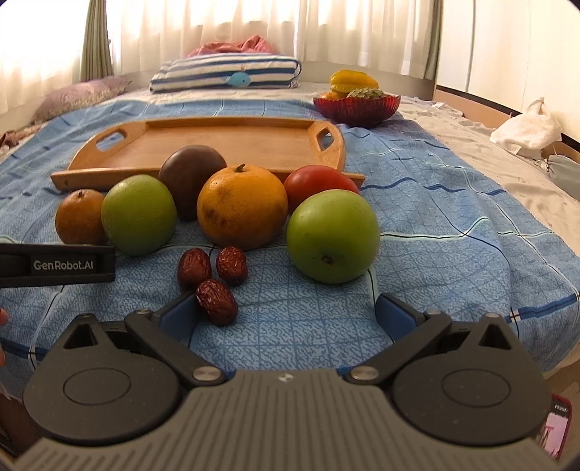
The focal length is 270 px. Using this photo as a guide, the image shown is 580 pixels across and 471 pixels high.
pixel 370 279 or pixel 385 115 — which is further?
pixel 385 115

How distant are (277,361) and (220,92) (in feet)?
3.514

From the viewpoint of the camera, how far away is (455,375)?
4.9cm

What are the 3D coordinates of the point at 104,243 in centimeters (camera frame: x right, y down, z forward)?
(-14.8, 1.0, 18.5)

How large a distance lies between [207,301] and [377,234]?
0.339ft

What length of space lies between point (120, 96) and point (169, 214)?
1.652 metres

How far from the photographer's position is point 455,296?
140 millimetres

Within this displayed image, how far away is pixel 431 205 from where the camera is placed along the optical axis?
25.2cm

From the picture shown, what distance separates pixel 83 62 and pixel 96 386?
2.017 m

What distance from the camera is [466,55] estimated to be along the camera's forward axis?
957 millimetres

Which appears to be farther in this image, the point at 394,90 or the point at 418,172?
the point at 394,90

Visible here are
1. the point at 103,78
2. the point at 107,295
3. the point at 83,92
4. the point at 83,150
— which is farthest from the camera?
the point at 103,78

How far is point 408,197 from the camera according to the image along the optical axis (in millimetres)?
258

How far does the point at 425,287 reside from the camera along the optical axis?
15.3cm

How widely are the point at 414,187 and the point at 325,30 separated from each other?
1.653 m

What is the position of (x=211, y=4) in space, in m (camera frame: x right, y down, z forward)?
(-0.488, -1.459, 1.234)

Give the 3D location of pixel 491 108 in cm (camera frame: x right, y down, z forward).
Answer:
(96.3, -57.7, 90.6)

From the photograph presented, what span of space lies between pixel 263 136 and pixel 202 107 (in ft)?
1.094

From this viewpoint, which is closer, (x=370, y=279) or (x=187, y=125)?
(x=370, y=279)

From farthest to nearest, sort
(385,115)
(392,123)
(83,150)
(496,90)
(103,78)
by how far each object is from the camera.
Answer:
(103,78) → (496,90) → (392,123) → (385,115) → (83,150)

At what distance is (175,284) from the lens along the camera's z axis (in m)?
0.157

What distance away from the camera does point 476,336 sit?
0.064 meters

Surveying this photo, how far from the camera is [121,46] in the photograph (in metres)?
1.282
